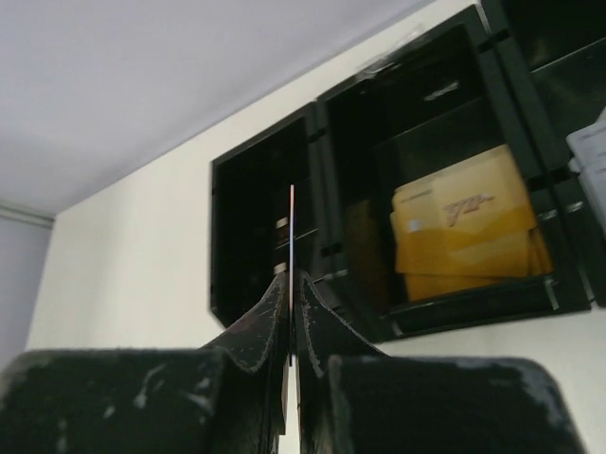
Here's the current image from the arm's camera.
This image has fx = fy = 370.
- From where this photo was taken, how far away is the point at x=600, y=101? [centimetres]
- About 22.8 centimetres.
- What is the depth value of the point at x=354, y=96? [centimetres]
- About 26.9 centimetres.
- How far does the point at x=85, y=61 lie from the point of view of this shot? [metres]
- About 0.433 metres.
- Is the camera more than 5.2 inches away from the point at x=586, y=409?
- Yes.
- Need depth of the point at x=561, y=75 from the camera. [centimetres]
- About 24.7 centimetres.
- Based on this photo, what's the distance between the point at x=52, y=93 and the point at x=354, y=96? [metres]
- About 0.431 metres.
